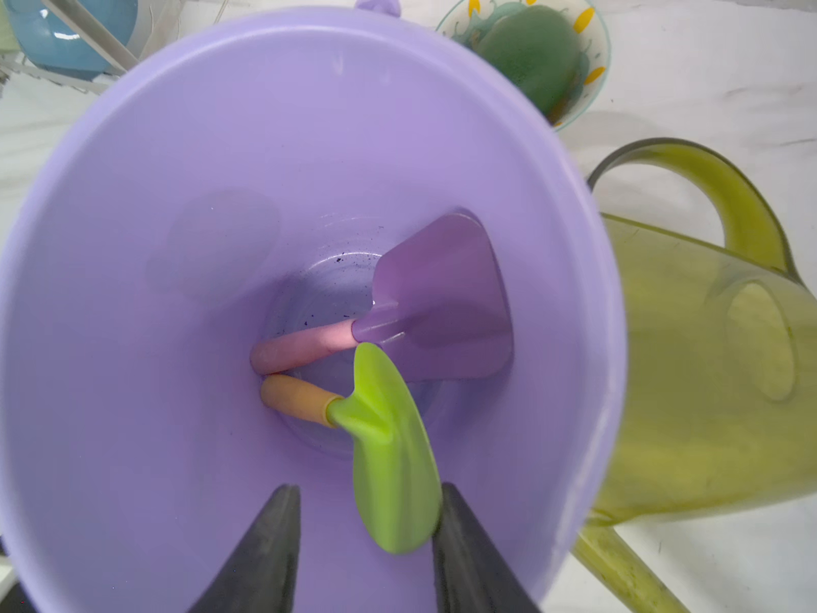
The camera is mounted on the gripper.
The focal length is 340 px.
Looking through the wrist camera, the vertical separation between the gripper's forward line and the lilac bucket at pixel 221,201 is 5.2 centimetres up.
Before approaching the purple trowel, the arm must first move 3.4 centimetres right and 0.5 centimetres up.
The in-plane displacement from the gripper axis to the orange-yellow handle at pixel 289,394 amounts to 5.5 centimetres left and 6.8 centimetres down.
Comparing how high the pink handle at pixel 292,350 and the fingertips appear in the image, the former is higher.
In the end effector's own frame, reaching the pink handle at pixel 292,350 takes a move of 5.5 centimetres left, 4.7 centimetres down and 14.3 centimetres forward.
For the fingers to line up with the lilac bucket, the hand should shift 8.1 centimetres left.
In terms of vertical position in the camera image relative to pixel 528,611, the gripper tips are further up.
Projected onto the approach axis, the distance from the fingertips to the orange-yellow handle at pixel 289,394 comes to 12.3 centimetres.
